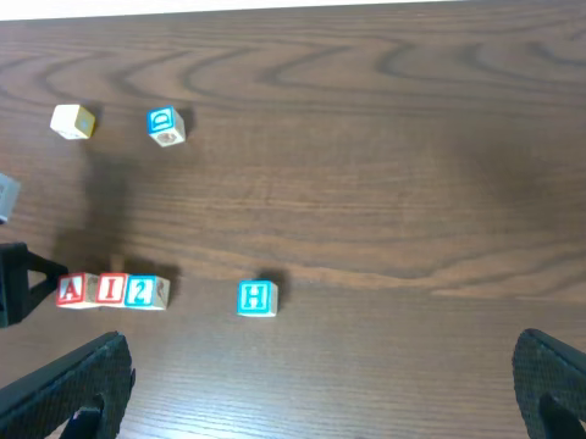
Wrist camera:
pixel <392, 233> distance to camera ... 15.3 inches
depth at pixel <421, 368> ... 13.7 inches
viewer distance to pixel <244, 174> ... 17.3 inches
